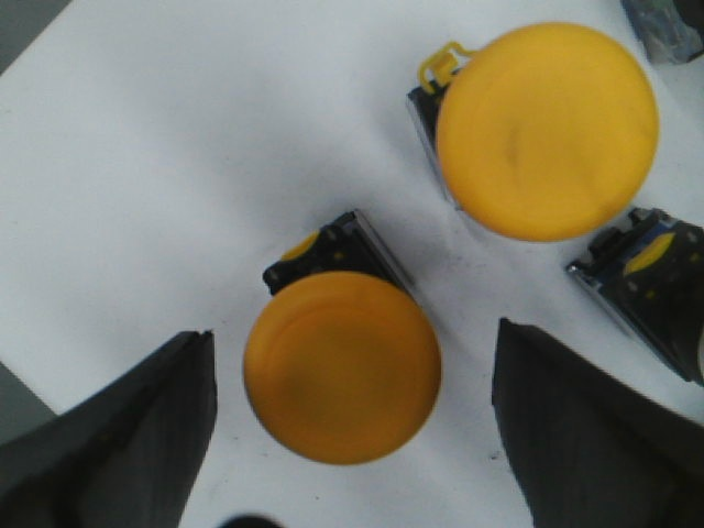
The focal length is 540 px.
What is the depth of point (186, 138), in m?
0.171
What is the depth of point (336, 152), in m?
0.171
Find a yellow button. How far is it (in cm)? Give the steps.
Location: (343, 352)
Endpoints: (244, 367), (440, 367)
Apparent span = 440 - 244 = 196 px
Actual span ≈ 3.8 cm
Depth = focal length × actual span / apparent span = 540 × 3.8 / 196 = 10.5 cm
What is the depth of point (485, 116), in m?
0.095
